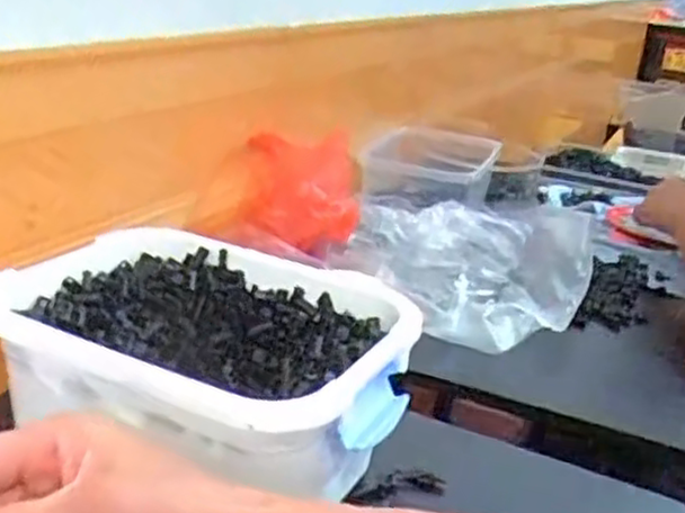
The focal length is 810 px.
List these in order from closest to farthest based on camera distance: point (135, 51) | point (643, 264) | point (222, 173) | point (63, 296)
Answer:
1. point (63, 296)
2. point (135, 51)
3. point (222, 173)
4. point (643, 264)

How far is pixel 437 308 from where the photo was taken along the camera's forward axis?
0.783 meters

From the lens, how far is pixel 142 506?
30.7 centimetres

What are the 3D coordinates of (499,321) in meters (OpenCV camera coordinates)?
(0.141, 0.058, 0.731)

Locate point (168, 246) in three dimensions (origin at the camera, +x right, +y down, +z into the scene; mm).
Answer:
(-135, -7, 626)

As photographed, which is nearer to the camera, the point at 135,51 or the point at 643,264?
the point at 135,51

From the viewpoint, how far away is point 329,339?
1.781 ft

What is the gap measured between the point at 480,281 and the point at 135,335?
41.1 cm

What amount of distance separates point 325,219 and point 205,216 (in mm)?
124

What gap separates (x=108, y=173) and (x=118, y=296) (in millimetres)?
168

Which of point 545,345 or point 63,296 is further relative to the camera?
point 545,345

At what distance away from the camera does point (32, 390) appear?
498 mm

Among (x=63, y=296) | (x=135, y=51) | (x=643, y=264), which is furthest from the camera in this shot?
(x=643, y=264)

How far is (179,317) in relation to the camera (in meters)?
0.574

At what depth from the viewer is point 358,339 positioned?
21.03 inches

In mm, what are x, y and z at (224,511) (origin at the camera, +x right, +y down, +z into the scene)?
(-47, 101, 323)

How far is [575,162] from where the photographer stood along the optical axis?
1.809 meters

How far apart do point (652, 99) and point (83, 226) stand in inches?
89.83

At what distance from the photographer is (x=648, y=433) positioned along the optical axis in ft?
2.879

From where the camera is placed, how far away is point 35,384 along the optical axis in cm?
49.3

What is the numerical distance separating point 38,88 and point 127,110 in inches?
4.08

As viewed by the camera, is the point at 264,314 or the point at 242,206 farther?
the point at 242,206

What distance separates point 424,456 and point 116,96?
0.379 metres
